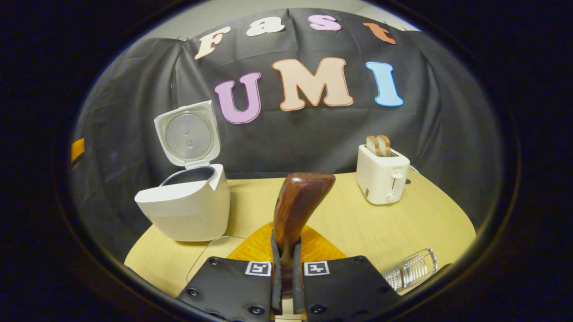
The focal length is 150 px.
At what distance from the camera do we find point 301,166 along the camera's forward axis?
764mm

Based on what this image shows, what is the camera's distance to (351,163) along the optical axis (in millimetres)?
710

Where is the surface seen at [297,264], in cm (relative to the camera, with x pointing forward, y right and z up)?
(6.9, 0.7, -7.1)

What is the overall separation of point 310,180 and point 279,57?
776 millimetres

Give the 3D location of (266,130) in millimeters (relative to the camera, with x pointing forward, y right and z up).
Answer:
(711, -105, 198)

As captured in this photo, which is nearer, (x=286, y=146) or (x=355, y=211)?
(x=355, y=211)

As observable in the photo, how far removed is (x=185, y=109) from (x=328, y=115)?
612mm

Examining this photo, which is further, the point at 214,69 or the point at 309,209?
the point at 214,69

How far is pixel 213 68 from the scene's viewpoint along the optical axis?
0.58 m

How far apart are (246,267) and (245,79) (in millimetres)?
812

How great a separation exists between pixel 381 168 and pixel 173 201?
52.4 cm

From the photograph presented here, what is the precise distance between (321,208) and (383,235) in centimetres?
22.6

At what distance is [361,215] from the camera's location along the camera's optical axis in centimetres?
36.5

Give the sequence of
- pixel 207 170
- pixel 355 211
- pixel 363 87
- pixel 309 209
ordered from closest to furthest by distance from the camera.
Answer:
pixel 309 209 < pixel 355 211 < pixel 207 170 < pixel 363 87

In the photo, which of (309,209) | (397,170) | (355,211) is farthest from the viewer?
(355,211)

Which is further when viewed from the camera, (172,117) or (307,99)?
(307,99)

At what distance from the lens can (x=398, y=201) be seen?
0.37m

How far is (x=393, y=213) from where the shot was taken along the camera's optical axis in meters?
0.33

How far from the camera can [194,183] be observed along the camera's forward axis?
256 mm

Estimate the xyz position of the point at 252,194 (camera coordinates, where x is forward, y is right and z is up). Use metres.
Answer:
(0.559, -0.139, -0.138)

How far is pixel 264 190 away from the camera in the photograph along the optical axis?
580 millimetres

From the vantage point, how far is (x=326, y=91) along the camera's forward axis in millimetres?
591

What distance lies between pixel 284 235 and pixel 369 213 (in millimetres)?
389
